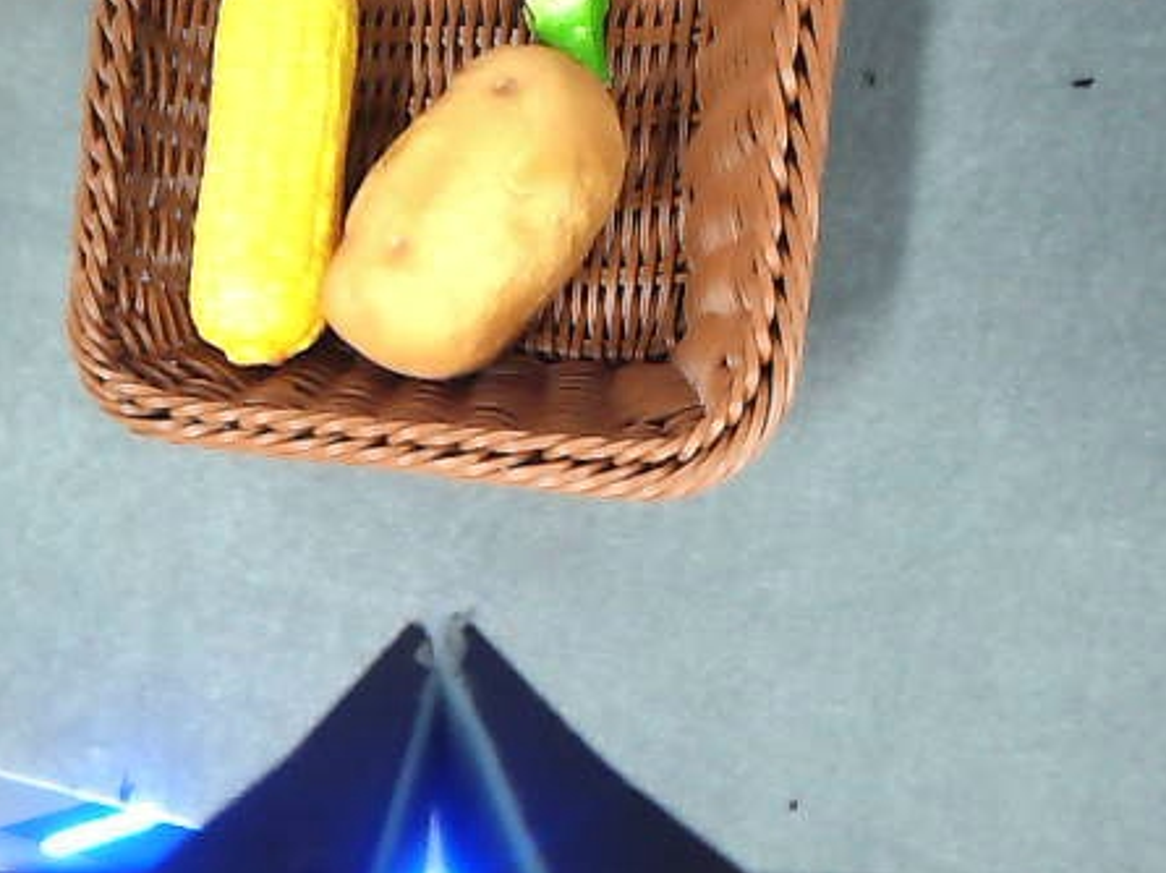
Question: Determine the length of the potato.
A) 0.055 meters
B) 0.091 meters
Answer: B

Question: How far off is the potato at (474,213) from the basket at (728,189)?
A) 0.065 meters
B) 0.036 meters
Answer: A

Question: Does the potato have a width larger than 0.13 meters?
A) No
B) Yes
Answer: A

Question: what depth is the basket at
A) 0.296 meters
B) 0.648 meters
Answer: A

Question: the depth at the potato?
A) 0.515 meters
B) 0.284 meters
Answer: B

